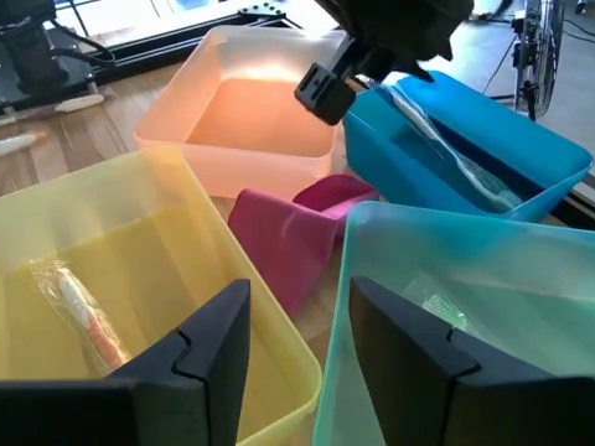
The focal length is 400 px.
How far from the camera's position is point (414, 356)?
71 mm

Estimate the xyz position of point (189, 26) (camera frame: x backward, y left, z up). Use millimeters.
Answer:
(-627, 173, 313)

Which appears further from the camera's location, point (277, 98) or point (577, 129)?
point (577, 129)

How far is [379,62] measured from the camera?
1.035 feet

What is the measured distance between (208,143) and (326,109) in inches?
7.24

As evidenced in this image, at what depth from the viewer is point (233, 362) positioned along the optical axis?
76mm

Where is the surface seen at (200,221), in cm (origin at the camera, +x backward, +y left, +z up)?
(-34.2, 8.4, 0.2)

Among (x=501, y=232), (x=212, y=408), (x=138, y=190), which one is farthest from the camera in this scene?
(x=138, y=190)

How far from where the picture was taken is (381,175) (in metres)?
0.381

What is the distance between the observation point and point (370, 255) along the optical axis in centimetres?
32.0

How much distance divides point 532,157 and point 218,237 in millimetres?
298

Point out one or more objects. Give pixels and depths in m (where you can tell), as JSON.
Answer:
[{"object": "teal bin", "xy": [440, 311]}, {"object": "blue bin", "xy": [531, 139], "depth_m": 0.383}]

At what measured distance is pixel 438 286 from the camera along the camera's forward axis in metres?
0.328

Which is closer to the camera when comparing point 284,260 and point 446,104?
point 284,260

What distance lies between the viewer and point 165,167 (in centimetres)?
35.5

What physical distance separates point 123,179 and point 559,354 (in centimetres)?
36.6

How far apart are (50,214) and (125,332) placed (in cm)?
12.3

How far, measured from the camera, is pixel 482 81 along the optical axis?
220.7cm
